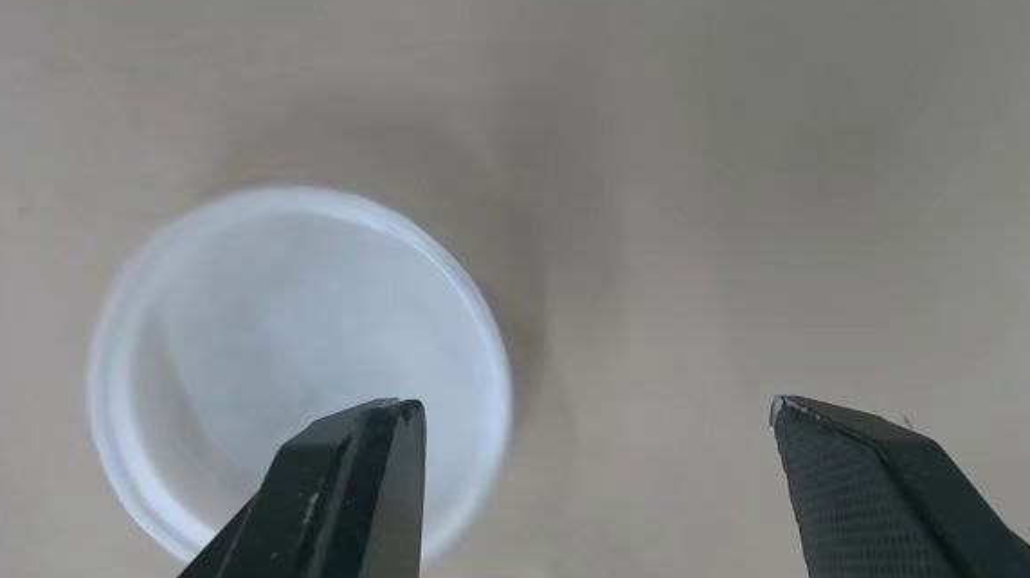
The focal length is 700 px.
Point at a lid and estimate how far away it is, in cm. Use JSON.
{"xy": [298, 370], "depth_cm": 13.0}
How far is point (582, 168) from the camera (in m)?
0.135
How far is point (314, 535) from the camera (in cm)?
6.3
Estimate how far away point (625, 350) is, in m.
0.139
